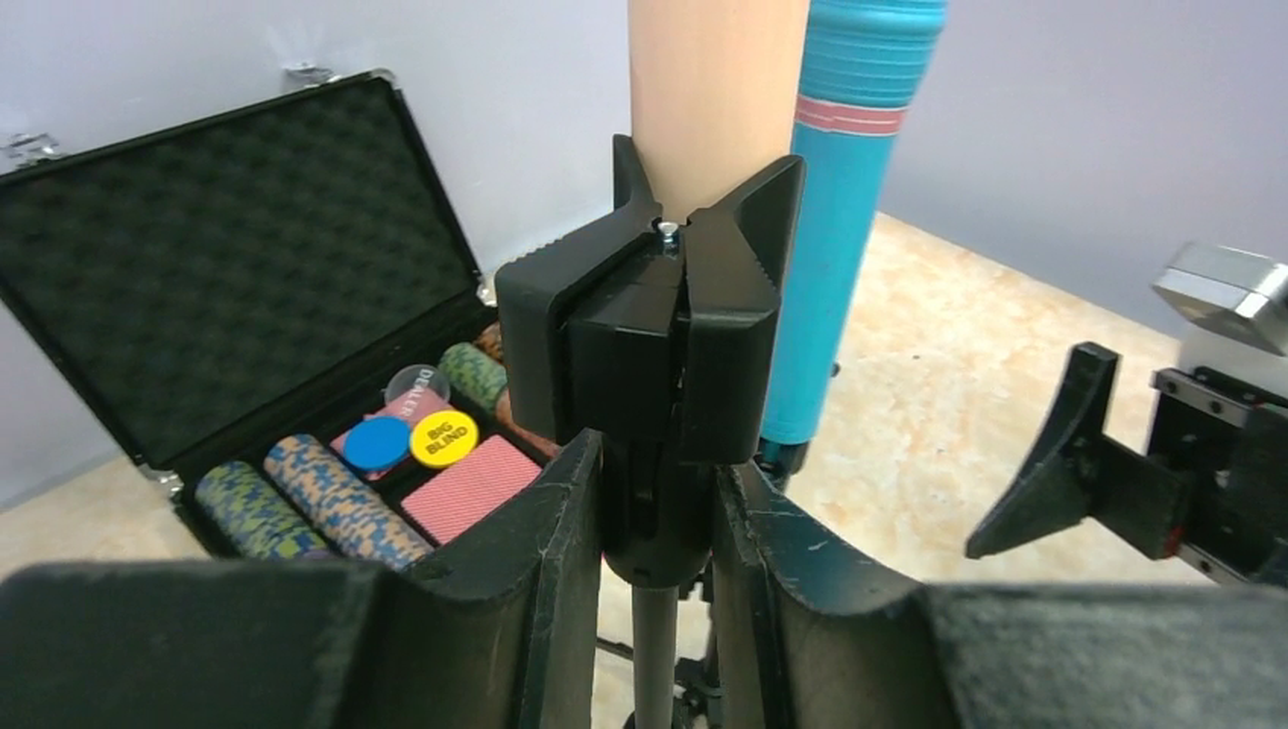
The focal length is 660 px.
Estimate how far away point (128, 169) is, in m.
0.420
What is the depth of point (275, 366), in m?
0.505
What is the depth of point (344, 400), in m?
0.524
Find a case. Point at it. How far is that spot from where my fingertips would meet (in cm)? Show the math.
Where the fingertips would meet: pixel (654, 450), depth ≈ 14.9 cm
Case: pixel (239, 269), depth ≈ 47.7 cm
Forward = object depth − fingertip depth = 47.7 − 14.9 = 32.8 cm
Right of the fingertips ≈ -30.5 cm
Down from the fingertips ≈ -8.9 cm
Straight-line distance = √(forward² + right² + down²) = √(32.8² + (-30.5)² + (-8.9)²) = 45.7 cm
